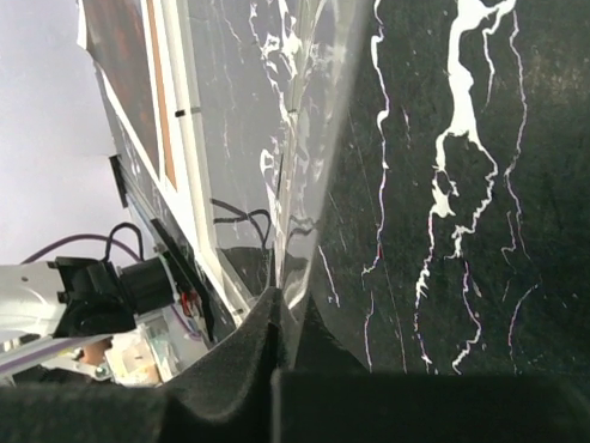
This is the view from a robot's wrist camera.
### How long would a straight line from pixel [385, 341] to pixel [455, 310] be?
Options: 91 mm | 57 mm
57 mm

### How far away from the viewer does pixel [385, 341] sit?
Options: 38 mm | 123 mm | 222 mm | 68 mm
222 mm

### How far back from the lens is pixel [73, 82]?
Options: 290 mm | 767 mm | 472 mm
767 mm

### How far into the scene is pixel [168, 101], counting from the camera?
Options: 1731 mm | 3528 mm | 850 mm | 417 mm
417 mm

### How long would a straight line from pixel [73, 82] to pixel [168, 101] be?
Options: 428 mm | 233 mm
428 mm

